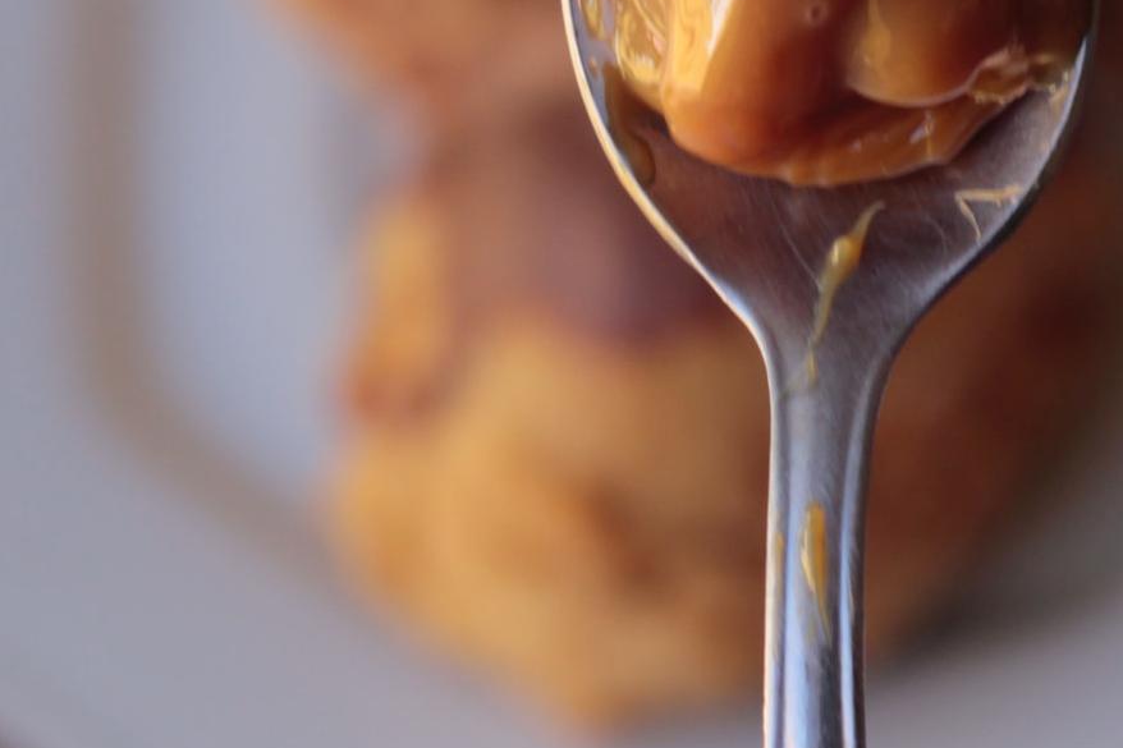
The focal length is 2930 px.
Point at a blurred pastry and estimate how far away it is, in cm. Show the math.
Location: (659, 426)
Edges: (345, 451), (1081, 400)
Size in pixels = √((1081 − 345)² + (451 − 400)²) = 738 px
Actual size ≈ 5.3 cm
Distance from the camera = focal length × actual size / size in pixels = 2930 × 5.3 / 738 = 21.0 cm
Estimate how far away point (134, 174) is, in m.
0.241
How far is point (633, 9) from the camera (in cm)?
15.9
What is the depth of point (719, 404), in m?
0.205
